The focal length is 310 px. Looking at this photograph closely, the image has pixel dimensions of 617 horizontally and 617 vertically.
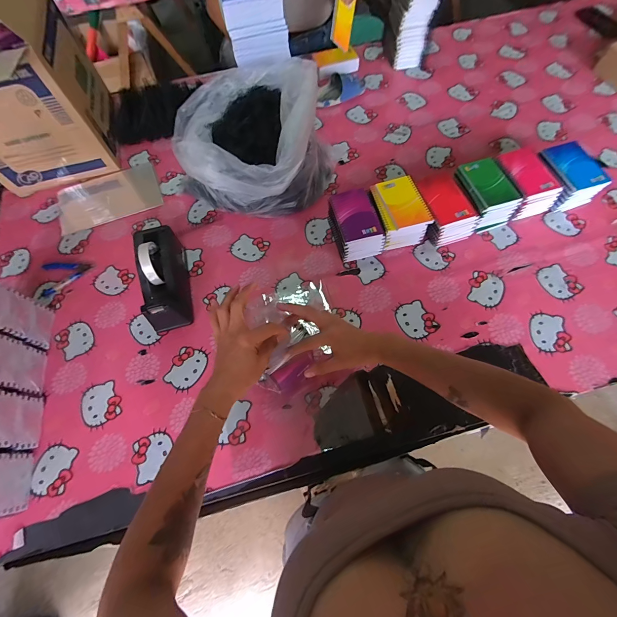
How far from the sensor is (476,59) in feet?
3.31

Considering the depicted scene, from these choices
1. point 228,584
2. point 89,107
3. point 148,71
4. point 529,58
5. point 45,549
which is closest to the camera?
point 45,549

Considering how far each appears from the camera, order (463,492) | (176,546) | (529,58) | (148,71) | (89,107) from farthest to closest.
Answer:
(148,71) → (529,58) → (89,107) → (176,546) → (463,492)

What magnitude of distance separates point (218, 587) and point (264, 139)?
157.3 centimetres

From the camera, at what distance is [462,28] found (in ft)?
3.64

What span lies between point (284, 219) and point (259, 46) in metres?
0.41

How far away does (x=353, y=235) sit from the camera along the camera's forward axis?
2.128 ft

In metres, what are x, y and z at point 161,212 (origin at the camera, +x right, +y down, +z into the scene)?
(-0.377, -0.247, 0.795)

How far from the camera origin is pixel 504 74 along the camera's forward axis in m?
0.97

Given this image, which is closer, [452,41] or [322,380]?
[322,380]

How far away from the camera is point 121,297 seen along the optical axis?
0.69 meters

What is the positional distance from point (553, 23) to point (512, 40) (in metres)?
0.17

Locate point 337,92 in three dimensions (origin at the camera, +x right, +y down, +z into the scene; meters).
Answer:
(0.087, -0.648, 0.928)

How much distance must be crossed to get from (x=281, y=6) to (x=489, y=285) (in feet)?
2.54

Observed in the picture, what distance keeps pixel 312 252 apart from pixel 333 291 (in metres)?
0.11

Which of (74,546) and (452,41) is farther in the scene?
(452,41)

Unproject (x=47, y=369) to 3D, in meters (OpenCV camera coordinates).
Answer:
(-0.531, 0.123, 0.629)

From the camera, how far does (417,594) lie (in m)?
0.21

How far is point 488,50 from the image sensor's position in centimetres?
104.9

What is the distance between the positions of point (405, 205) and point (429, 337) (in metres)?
0.28

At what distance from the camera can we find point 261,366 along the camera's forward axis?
43.1cm

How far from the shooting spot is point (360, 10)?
1.96m

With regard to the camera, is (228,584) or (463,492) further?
(228,584)
